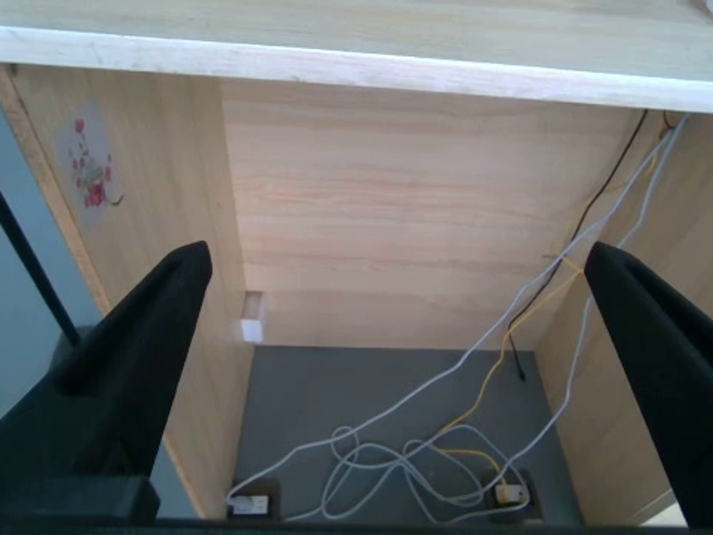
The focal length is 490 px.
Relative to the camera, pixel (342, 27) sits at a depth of 27.1 cm.
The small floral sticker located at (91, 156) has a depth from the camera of 35.7 cm.
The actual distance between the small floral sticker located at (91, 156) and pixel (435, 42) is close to 24.8 cm.
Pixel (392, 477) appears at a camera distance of 108.4 cm.
